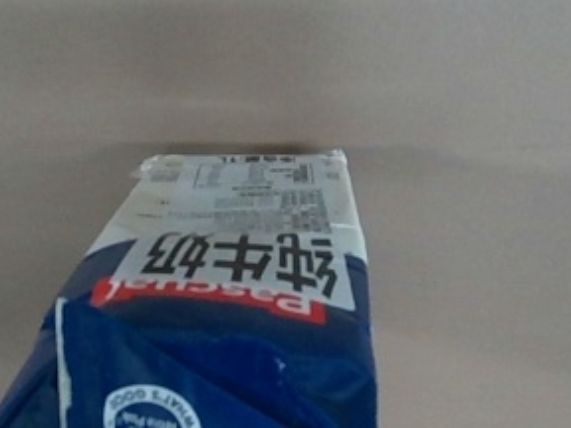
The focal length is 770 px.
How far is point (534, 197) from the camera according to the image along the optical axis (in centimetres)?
32.6

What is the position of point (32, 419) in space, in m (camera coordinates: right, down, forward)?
(-0.040, 0.033, 0.118)

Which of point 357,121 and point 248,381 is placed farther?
point 357,121

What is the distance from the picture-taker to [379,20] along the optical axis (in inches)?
12.00

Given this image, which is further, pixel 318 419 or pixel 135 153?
pixel 135 153

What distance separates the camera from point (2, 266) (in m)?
0.34

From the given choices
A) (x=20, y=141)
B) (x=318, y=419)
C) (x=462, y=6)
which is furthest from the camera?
(x=20, y=141)

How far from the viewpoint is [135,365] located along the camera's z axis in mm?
125

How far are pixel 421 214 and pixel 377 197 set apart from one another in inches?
0.80

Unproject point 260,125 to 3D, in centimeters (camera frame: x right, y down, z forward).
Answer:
(-1.1, -3.6, 31.9)

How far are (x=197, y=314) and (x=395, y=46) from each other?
0.20 meters

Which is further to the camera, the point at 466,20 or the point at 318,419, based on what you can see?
the point at 466,20

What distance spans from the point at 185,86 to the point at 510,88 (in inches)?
5.10

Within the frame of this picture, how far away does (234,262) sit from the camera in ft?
0.56

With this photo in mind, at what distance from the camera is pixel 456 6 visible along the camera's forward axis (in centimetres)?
30.2

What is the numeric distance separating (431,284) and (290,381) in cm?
21.9

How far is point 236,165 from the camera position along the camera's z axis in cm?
27.6

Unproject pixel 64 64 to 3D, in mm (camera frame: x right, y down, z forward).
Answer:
(-90, -61, 313)

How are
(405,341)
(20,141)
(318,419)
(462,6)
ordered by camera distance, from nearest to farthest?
(318,419) < (462,6) < (20,141) < (405,341)

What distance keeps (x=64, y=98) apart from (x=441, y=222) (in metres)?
0.17

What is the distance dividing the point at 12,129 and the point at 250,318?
0.714 feet

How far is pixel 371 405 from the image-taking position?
0.429ft

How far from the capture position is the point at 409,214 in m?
0.33
